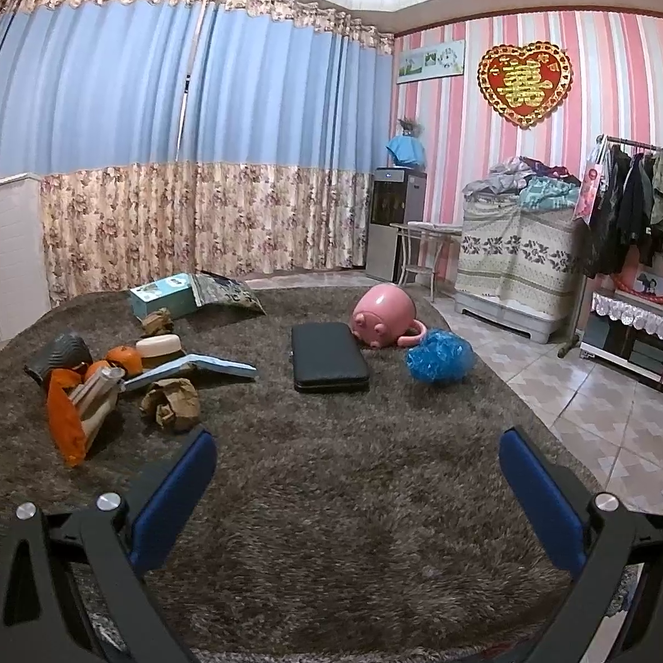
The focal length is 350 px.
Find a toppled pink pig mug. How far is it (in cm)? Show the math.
Pixel: (384, 316)
Endpoints: (366, 344), (411, 299)
Apparent span = √((411 − 366)² + (344 − 299)²) = 64 px
True span ≈ 8.6 cm
Depth = focal length × true span / apparent span = 350 × 8.6 / 64 = 47.0 cm
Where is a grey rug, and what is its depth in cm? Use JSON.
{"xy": [359, 535], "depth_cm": 19.1}
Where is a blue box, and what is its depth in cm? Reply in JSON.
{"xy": [170, 293], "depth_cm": 46.8}
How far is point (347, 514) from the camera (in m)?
0.207
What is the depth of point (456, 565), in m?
0.172
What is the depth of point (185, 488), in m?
0.080
